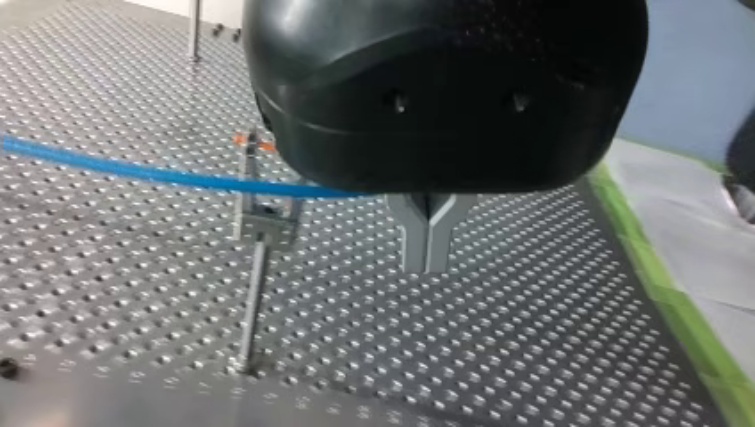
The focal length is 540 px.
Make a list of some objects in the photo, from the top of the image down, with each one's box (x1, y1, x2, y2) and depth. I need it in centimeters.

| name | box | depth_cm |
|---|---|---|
| metal post | [189, 0, 201, 60] | 70.0 |
| metal clamp stand | [235, 130, 303, 374] | 28.6 |
| green tape | [589, 164, 755, 427] | 46.4 |
| metal post | [239, 235, 269, 374] | 30.1 |

